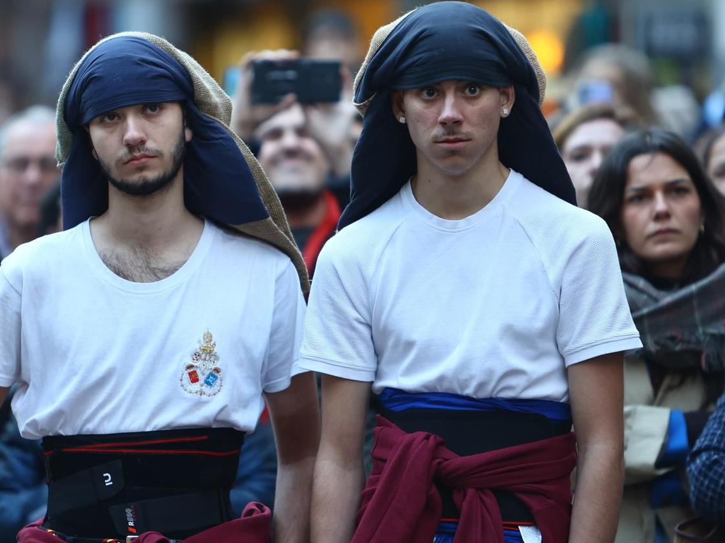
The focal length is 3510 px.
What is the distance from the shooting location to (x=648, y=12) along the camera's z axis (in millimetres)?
25966

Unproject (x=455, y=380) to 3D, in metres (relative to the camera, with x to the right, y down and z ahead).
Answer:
(0.20, 0.23, 7.49)

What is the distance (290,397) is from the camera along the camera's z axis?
8293 millimetres

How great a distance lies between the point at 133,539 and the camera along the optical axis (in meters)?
7.73

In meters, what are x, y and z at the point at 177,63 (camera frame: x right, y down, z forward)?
(-0.43, -0.49, 8.22)

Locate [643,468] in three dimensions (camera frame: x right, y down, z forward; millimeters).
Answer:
(744, 523, 9337)

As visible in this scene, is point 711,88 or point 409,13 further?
point 711,88

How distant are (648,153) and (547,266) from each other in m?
2.66

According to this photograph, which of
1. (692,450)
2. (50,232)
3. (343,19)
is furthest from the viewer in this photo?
(343,19)

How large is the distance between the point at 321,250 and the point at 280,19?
1429 inches

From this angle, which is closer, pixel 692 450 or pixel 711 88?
pixel 692 450

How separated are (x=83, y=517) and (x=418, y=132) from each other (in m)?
1.16

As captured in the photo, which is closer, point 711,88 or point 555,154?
point 555,154

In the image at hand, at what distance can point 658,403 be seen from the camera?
31.9 ft

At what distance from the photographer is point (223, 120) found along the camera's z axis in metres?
8.41

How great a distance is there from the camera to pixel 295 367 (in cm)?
803

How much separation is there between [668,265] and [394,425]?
8.51 ft

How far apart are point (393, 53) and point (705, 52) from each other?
18.1 meters

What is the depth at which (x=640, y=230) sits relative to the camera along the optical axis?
32.9 ft

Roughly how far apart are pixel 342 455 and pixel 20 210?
4.51 m

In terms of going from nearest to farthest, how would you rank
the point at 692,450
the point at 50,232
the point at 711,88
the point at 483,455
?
the point at 483,455, the point at 692,450, the point at 50,232, the point at 711,88

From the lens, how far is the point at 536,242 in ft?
25.0

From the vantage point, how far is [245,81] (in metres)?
11.5
